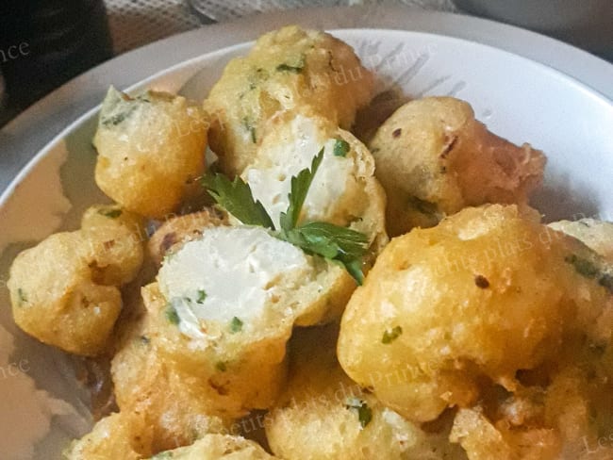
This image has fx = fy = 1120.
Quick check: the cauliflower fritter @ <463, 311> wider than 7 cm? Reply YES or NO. NO.
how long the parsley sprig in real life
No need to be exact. 4 cm.
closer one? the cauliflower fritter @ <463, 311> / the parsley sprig The cauliflower fritter.
